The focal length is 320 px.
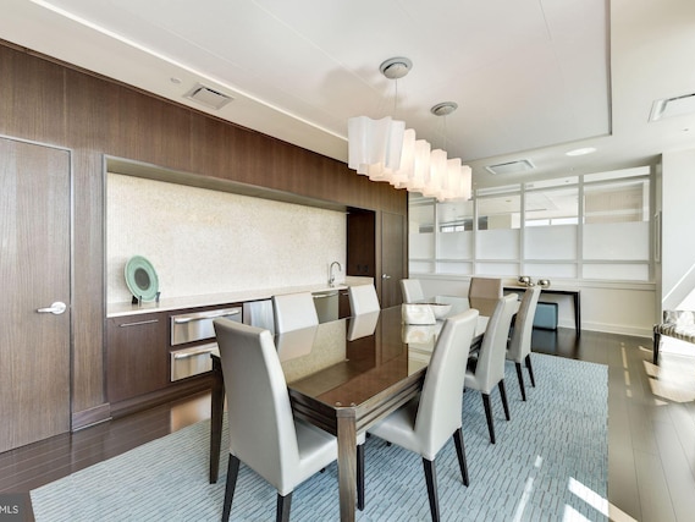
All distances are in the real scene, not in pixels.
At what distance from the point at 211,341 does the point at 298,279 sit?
189 cm

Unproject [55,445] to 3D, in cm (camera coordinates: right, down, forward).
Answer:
(-197, 124, 206)

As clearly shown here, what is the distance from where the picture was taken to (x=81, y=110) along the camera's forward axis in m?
2.28

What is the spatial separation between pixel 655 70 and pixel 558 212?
151 inches

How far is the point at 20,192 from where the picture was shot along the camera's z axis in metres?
2.02

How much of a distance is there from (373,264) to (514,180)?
315 cm

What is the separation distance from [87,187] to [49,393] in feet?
4.88

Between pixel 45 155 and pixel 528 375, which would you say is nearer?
pixel 45 155

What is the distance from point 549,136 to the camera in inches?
155

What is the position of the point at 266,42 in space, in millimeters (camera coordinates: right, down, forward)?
(-545, -1459, 2124)

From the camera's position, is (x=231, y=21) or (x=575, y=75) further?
(x=575, y=75)

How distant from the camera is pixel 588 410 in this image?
2792 millimetres

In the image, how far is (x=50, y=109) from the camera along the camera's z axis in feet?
7.03

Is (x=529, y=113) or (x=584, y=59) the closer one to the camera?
(x=584, y=59)

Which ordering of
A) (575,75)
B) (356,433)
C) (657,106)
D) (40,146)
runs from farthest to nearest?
(657,106) → (575,75) → (40,146) → (356,433)

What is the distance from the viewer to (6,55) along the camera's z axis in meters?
1.97

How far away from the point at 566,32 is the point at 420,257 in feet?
18.3

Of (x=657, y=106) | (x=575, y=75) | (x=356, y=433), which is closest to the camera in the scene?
(x=356, y=433)

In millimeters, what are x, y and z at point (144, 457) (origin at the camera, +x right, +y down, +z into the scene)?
(-1299, 1255, 1986)

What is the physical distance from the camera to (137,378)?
101 inches

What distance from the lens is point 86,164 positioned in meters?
2.31

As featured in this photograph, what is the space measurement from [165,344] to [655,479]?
348 centimetres

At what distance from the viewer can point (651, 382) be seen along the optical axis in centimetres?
342
